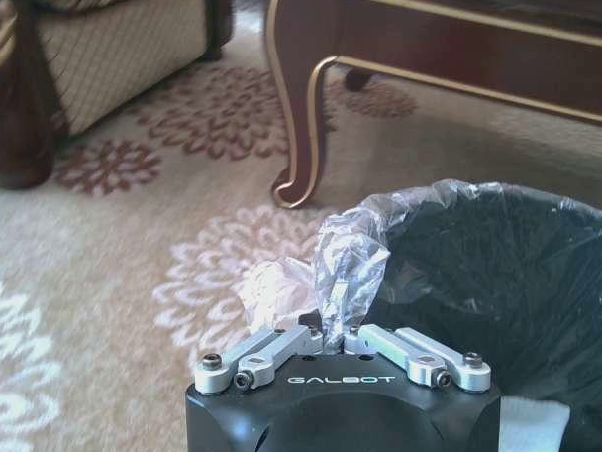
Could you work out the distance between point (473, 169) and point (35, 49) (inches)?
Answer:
It's about 38.0 in.
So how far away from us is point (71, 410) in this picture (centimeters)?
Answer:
46.6 cm.
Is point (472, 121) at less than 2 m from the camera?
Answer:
yes
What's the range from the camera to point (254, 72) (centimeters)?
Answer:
Estimated at 129.2 cm.
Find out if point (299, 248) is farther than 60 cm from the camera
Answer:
yes
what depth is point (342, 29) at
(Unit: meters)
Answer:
Depth: 0.550 m.
